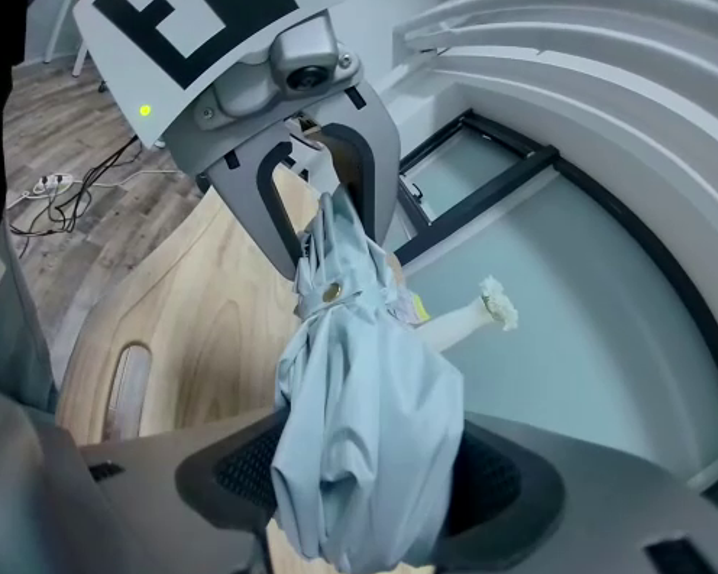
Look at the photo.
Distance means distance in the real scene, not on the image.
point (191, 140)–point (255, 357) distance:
24.3 cm.
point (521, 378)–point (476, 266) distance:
58.9 cm.
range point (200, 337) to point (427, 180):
176.1 cm.
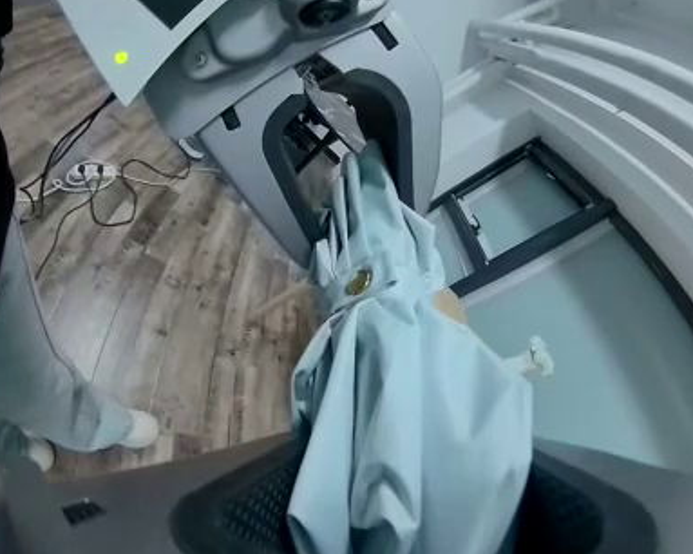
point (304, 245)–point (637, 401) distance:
149.1 cm.
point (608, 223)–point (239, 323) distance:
203.1 cm.
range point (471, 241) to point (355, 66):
186.2 cm.
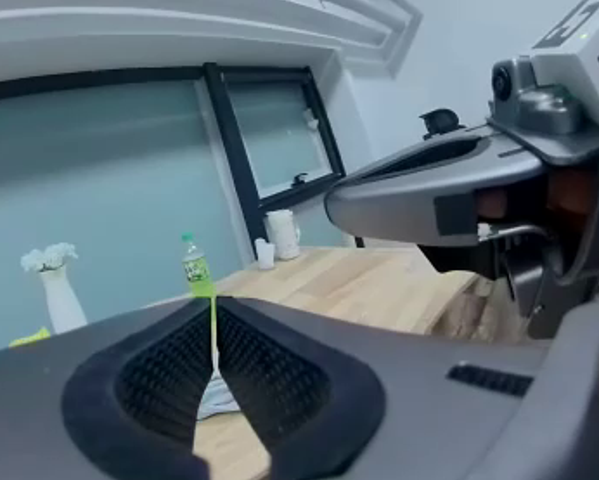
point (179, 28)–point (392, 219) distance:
124.2 cm.
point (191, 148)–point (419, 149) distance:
129.5 cm.
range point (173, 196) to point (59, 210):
54.9 cm.
